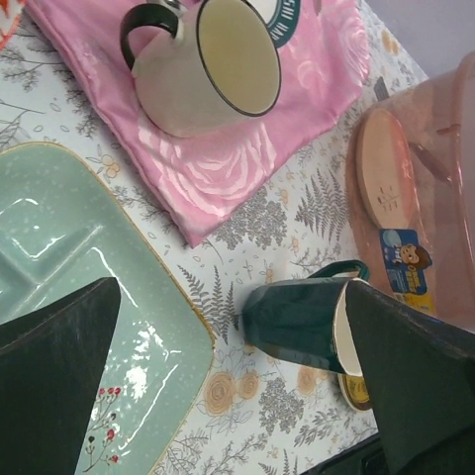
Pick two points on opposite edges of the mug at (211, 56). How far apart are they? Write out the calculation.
Actual size ≈ 11.1 cm
Opposite edges: (135, 80), (271, 38)
Size in the image = sqrt((271 - 135)^2 + (80 - 38)^2) = 142 px
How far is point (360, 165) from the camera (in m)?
0.560
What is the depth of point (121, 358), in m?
0.271
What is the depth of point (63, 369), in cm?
10.3
